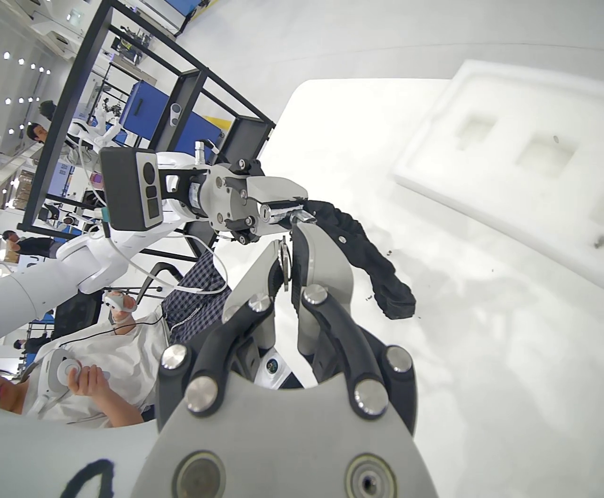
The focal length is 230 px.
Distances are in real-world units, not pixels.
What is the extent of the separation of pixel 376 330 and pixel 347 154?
340 mm

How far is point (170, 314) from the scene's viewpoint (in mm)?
855

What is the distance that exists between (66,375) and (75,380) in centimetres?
3.4

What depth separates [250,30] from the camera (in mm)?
2389

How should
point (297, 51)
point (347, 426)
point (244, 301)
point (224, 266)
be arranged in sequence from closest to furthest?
point (347, 426) < point (244, 301) < point (224, 266) < point (297, 51)

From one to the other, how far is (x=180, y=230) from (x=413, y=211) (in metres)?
1.356

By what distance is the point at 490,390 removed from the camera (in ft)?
0.814

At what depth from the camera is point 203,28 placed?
382.0cm

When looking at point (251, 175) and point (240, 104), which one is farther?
point (240, 104)

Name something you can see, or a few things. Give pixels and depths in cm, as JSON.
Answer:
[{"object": "key", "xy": [285, 264], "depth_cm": 11.4}, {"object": "white foam tray", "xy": [495, 155], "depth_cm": 27.2}]

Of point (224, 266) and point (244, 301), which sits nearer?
point (244, 301)

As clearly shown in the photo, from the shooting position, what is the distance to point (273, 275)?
105 mm

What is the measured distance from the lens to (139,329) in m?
0.794

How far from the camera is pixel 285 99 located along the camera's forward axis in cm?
163.6

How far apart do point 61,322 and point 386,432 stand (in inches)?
124.34

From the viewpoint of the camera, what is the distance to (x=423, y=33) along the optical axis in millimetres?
1031

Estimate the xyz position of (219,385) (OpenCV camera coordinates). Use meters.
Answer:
(-0.019, 0.038, 0.057)

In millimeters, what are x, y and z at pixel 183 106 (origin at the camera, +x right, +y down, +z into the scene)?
(-451, -547, 899)
